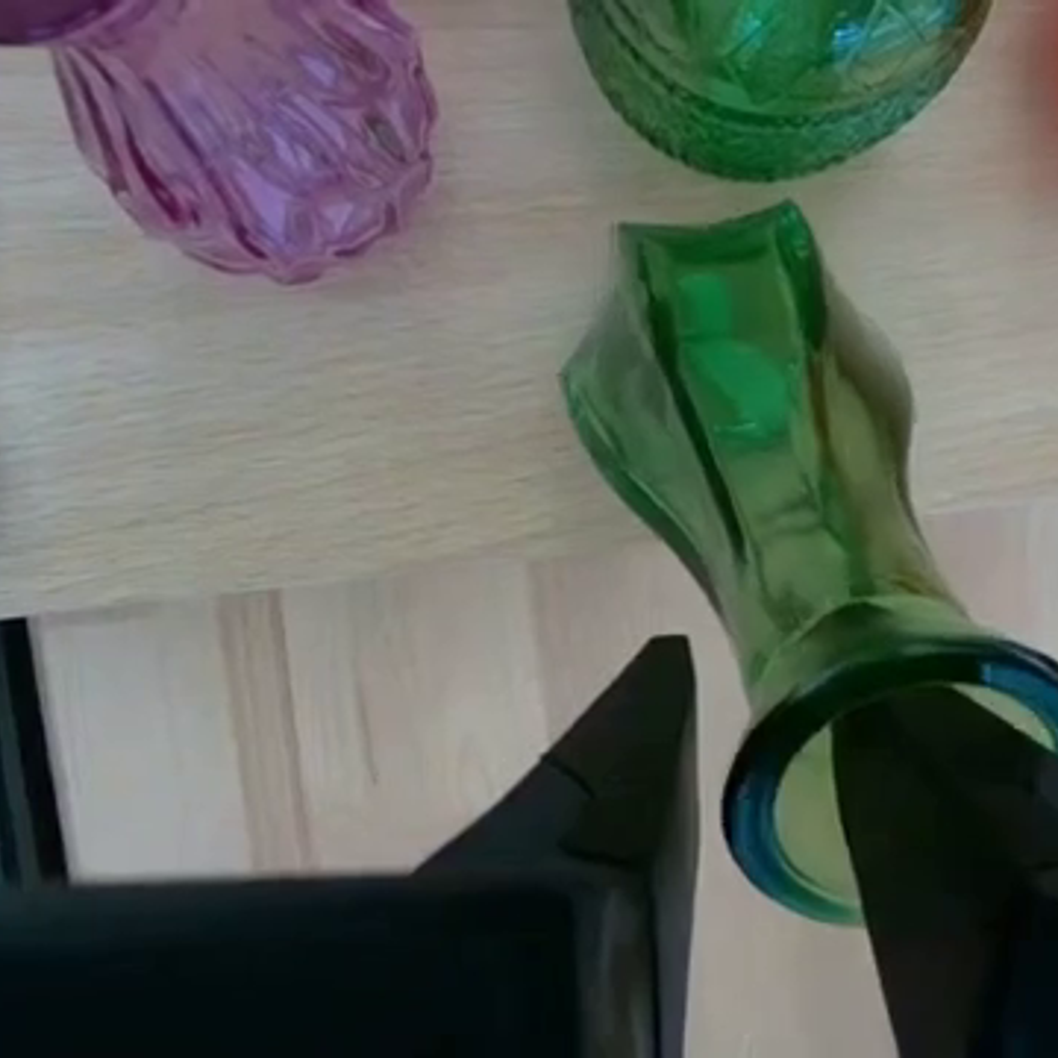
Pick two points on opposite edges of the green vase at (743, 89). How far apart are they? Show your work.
True span ~ 5.8 cm
Opposite edges: (603, 89), (938, 89)
Apparent span = 938 - 603 = 335 px
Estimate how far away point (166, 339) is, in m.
0.208
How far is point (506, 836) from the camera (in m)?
0.063
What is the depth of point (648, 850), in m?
0.063
